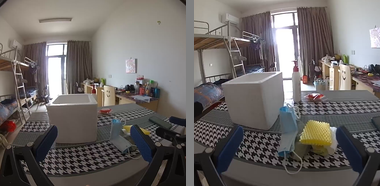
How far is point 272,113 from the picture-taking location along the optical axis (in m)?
0.362

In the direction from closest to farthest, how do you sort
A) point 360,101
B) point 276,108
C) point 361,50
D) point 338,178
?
point 338,178
point 276,108
point 360,101
point 361,50

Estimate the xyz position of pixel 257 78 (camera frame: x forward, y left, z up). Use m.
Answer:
(0.465, 0.127, 0.062)

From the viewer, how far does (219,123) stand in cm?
39.1

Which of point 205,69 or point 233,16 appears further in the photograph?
point 233,16

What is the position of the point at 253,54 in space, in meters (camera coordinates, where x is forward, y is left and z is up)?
(3.895, 1.257, 1.444)

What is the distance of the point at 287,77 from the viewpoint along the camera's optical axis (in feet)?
13.750

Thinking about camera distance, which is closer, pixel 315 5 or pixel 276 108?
pixel 276 108

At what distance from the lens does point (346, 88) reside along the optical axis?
1.172m

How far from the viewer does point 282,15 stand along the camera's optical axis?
11.411ft

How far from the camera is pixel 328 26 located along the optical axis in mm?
3212

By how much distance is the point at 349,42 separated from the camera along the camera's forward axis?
79.98 inches

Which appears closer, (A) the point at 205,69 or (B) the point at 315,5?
(A) the point at 205,69

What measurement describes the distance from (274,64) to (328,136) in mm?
3063

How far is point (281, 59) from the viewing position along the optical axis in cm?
399.6

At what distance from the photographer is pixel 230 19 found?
8.898 feet

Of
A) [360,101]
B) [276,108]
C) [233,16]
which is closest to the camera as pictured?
[276,108]

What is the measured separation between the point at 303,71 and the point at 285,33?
1571 mm

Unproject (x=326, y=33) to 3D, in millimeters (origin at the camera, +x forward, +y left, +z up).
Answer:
(3309, -1347, 2066)

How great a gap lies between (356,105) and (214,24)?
370.3 cm

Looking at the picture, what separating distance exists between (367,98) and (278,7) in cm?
426.1

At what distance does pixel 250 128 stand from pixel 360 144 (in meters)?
0.356

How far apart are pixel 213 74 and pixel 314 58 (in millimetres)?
3257
